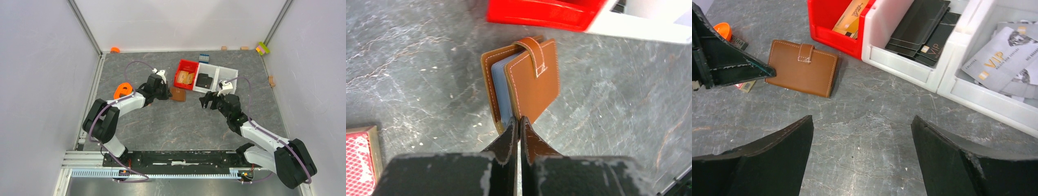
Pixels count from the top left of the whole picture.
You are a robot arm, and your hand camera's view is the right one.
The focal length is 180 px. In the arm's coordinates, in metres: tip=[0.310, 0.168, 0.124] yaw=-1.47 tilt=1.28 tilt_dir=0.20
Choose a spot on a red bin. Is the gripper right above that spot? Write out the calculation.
Red bin: pixel (827, 24)
Spot straight below the gripper: (888, 138)
Gap right in the picture ≈ -0.098 m
Gap up in the picture ≈ 0.211 m
Picture right, in the arm's axes = (cos(yaw), sin(yaw)) = (cos(-1.47), sin(-1.47)) = (0.101, -0.995)
Picture up, in the arm's axes = (-sin(yaw), cos(yaw)) = (0.995, 0.101)
Move = gap right × picture right + gap up × picture up = -0.098 × (0.101, -0.995) + 0.211 × (0.995, 0.101) = (0.200, 0.119) m
New position = tip + move = (0.310, 0.168) + (0.200, 0.119) = (0.510, 0.287) m
Length of the move = √(0.200² + 0.119²) = 0.233 m
Lined up (within 0.02 m)? 0.233 ≥ 0.02, so no
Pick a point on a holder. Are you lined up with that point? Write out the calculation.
Holder: pixel (802, 67)
Spot straight below the gripper: (888, 138)
Gap right in the picture ≈ -0.124 m
Gap up in the picture ≈ 0.112 m
Picture right, in the arm's axes = (cos(yaw), sin(yaw)) = (cos(-1.47), sin(-1.47)) = (0.101, -0.995)
Picture up, in the arm's axes = (-sin(yaw), cos(yaw)) = (0.995, 0.101)
Move = gap right × picture right + gap up × picture up = -0.124 × (0.101, -0.995) + 0.112 × (0.995, 0.101) = (0.099, 0.135) m
New position = tip + move = (0.310, 0.168) + (0.099, 0.135) = (0.409, 0.303) m
Length of the move = √(0.099² + 0.135²) = 0.167 m
Lined up (within 0.02 m)? 0.167 ≥ 0.02, so no
